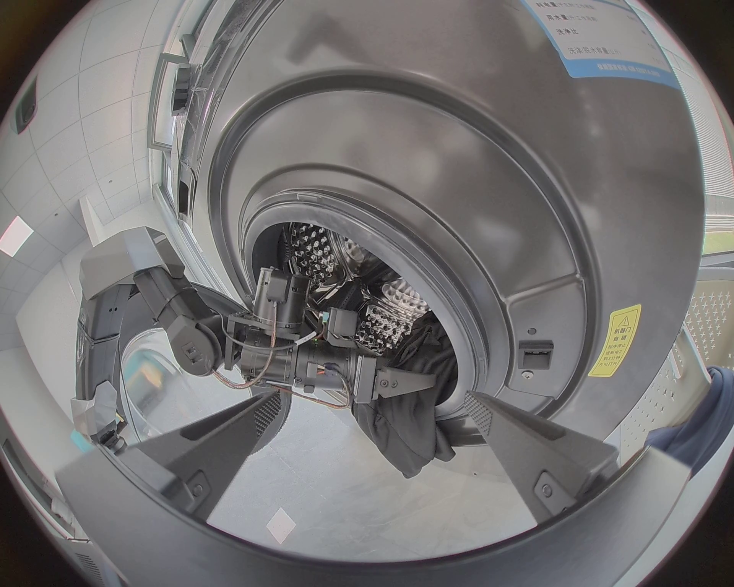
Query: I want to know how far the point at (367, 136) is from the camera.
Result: It's about 3.1 inches away.
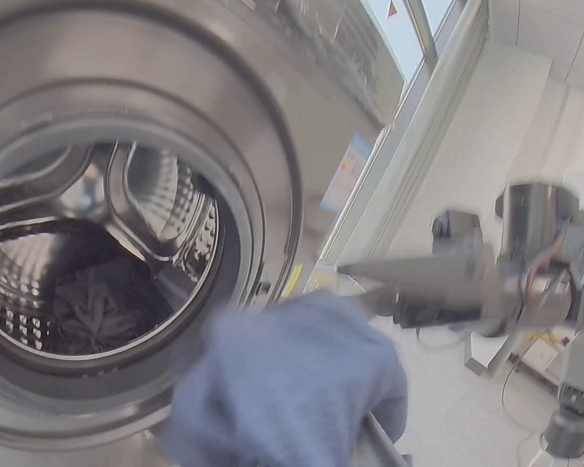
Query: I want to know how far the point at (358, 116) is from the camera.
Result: It's about 12.2 inches away.
